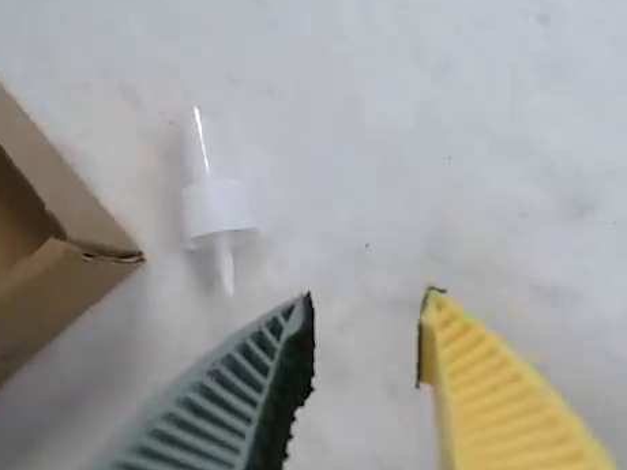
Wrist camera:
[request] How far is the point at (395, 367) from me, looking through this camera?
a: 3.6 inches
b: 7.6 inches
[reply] b
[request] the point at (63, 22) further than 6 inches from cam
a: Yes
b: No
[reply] a
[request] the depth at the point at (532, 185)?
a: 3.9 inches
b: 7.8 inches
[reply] b
